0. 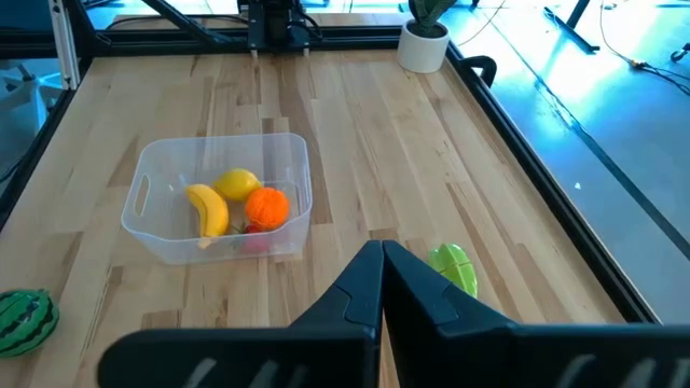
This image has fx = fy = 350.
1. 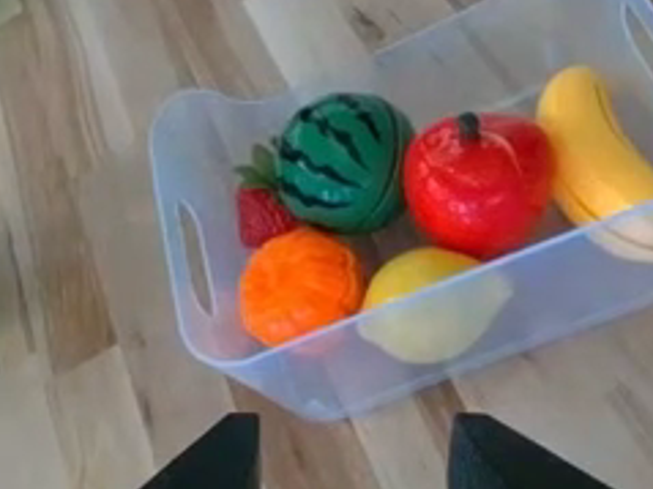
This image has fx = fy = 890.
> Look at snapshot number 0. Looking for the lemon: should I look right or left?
Left.
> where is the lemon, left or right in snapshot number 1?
Right.
